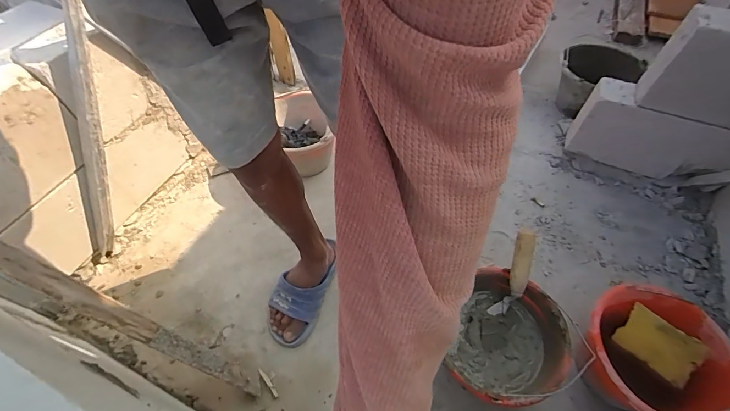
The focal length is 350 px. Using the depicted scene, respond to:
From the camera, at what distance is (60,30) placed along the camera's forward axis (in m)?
0.682

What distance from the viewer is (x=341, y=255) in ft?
0.655

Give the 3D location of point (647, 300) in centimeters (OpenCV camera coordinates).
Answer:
(54.0, 18.1, 67.8)

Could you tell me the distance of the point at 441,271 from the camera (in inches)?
6.80

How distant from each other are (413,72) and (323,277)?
0.739 metres

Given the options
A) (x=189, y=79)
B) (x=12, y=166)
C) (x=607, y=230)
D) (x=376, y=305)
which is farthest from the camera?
(x=607, y=230)

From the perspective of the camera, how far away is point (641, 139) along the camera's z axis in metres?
0.892

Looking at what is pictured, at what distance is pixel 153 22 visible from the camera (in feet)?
1.178

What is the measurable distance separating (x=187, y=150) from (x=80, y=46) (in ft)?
1.306

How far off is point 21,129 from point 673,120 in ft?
4.367

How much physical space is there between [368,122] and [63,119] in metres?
0.806

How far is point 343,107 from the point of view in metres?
0.167

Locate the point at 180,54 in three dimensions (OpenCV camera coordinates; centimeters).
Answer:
(-19.9, -16.3, 38.2)

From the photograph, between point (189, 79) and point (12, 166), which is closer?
point (189, 79)

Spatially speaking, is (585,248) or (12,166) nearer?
(12,166)

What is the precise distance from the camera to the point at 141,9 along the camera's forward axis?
347mm

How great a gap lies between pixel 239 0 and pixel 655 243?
1.038 m

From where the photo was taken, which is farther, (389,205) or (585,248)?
(585,248)

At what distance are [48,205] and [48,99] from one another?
0.217m

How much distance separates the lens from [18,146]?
0.643 metres

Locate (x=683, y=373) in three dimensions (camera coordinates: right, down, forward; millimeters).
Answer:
(543, 287, 605)

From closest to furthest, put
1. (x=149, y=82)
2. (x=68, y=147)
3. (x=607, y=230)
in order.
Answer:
(x=68, y=147)
(x=149, y=82)
(x=607, y=230)

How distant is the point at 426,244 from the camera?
6.57 inches
